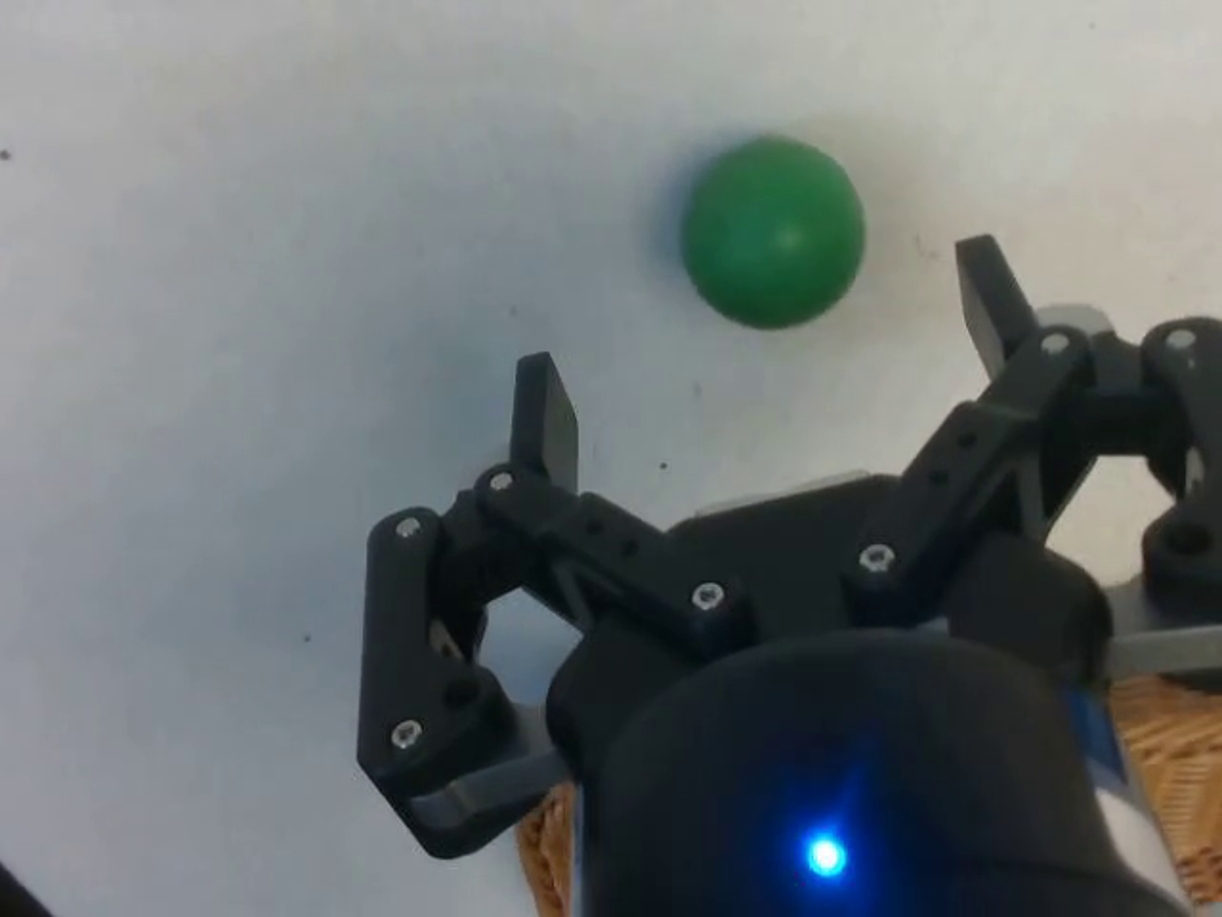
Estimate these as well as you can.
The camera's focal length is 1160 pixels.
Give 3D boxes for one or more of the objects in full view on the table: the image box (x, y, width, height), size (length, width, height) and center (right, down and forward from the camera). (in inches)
green ball: [682, 138, 183, 191], [1.5, 1.5, 1.6], [1.4, -2.2, 10.6] in

